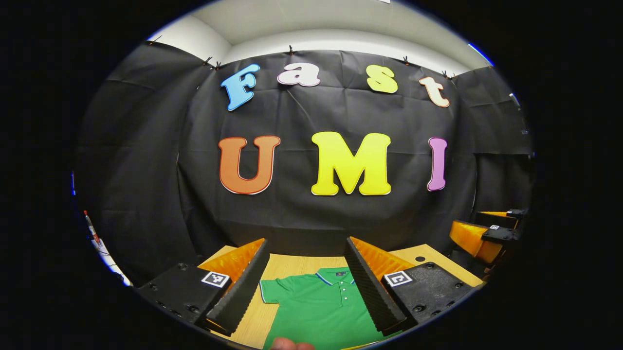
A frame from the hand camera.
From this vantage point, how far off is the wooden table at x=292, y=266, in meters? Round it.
0.53 m
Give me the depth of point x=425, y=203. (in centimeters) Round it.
58 cm
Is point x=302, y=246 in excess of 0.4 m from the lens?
yes
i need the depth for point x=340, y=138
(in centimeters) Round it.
62 cm
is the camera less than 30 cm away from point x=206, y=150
no
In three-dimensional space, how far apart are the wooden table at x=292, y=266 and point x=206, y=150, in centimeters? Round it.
71 cm
